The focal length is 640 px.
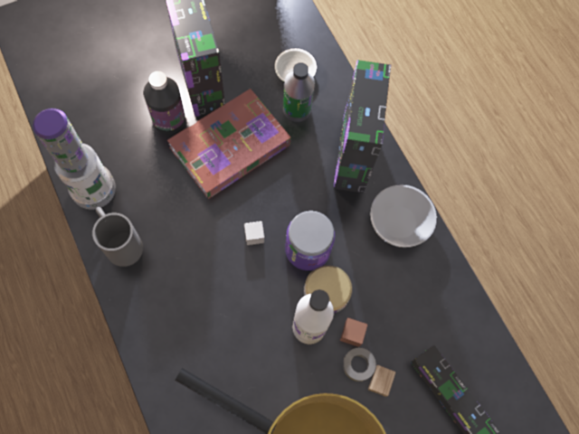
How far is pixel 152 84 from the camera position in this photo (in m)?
1.158

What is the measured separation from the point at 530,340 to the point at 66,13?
1517mm

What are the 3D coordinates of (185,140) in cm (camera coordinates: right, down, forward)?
(-20.3, -14.9, 125.2)

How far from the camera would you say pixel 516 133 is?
211.7 cm

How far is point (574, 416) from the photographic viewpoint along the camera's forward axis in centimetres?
181.6

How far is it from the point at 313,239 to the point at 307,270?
0.107m

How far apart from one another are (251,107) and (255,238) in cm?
27.6

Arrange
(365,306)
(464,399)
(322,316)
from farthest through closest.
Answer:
(365,306)
(464,399)
(322,316)

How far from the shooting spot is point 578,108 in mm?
2157

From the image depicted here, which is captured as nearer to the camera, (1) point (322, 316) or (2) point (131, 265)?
(1) point (322, 316)

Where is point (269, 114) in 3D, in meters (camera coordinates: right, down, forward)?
(-0.041, -0.204, 1.279)

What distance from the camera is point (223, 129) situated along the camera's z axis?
1.263 m

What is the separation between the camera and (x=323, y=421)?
3.640 feet

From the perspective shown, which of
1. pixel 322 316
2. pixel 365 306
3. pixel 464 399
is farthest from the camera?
pixel 365 306

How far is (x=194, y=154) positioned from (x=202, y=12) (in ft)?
0.866

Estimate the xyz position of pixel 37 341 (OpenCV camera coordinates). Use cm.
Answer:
(-72.2, 35.6, 182.9)

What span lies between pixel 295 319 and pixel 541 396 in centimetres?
46.4

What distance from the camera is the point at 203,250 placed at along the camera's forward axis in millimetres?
1210

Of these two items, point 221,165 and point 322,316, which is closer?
point 322,316

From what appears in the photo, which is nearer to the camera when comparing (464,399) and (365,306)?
(464,399)

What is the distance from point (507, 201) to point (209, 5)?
1144 mm

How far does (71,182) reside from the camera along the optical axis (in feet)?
3.605

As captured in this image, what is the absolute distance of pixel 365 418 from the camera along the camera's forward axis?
3.499 ft
